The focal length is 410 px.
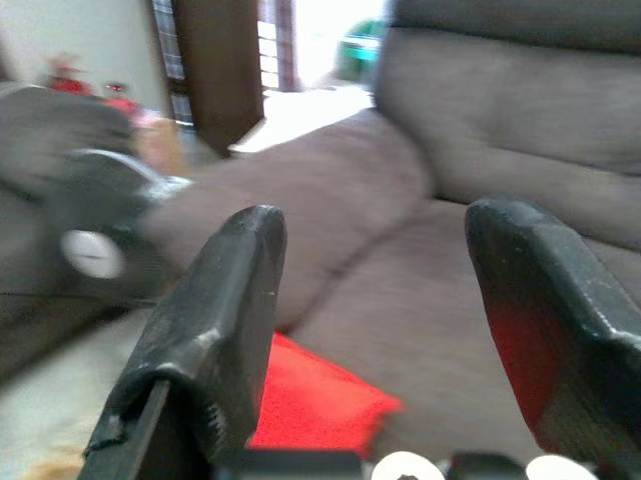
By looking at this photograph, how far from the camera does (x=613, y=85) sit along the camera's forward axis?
2.477 ft

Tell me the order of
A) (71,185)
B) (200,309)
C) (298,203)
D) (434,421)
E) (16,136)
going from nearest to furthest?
1. (200,309)
2. (434,421)
3. (298,203)
4. (71,185)
5. (16,136)

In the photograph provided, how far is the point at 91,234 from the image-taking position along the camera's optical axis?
74.2 cm

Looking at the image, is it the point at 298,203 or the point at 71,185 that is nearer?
the point at 298,203

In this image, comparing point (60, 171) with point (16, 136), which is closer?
point (60, 171)

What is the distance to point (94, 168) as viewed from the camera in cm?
74.8

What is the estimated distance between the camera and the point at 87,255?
761 mm

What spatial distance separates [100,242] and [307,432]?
0.525 metres

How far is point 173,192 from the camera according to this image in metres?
0.630

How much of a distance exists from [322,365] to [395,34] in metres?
0.744

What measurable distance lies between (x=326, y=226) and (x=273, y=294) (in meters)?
0.550

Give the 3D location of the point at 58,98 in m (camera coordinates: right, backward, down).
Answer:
(-0.621, -0.971, -0.317)

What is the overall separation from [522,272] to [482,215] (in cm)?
2.1

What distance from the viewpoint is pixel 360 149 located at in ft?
2.615

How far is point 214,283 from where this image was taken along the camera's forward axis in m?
0.063

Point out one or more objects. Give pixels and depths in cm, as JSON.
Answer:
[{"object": "pillow", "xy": [315, 406], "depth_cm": 45.2}]

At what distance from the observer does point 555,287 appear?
6.2 centimetres

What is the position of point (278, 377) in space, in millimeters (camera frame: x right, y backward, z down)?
(-48, -486, 176)
